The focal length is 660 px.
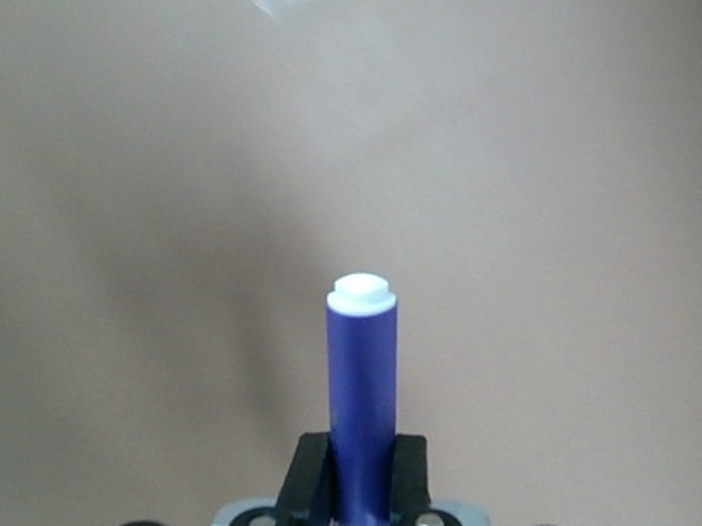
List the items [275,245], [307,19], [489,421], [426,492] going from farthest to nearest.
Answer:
[489,421] > [275,245] > [307,19] > [426,492]

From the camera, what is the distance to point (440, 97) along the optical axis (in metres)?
0.35

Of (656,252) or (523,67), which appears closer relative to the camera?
(523,67)

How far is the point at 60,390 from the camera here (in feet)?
1.21

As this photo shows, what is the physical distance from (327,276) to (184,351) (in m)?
0.09

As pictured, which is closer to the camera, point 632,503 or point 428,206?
point 428,206

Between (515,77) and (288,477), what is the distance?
0.27 metres

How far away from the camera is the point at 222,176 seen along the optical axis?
352 mm

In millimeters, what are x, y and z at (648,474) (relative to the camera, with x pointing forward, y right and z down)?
(394, 181, 129)

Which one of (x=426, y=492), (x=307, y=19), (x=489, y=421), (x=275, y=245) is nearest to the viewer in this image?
(x=426, y=492)

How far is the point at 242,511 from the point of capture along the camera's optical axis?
0.13 metres

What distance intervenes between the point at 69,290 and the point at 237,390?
0.10m

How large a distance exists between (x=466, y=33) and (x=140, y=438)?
0.28 meters

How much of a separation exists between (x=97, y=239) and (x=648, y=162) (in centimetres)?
30.3

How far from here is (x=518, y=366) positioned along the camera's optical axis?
0.38m

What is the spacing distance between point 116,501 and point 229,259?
15.1 centimetres

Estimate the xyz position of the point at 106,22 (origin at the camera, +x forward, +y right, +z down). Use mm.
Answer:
(335, -123, -121)

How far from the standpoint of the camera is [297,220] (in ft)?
1.17

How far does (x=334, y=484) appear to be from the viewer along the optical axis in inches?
6.51

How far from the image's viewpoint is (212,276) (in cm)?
36.2

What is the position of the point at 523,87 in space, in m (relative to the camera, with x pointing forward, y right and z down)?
(0.348, 0.094, -0.095)

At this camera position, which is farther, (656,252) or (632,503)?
(632,503)

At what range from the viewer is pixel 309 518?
0.432 ft
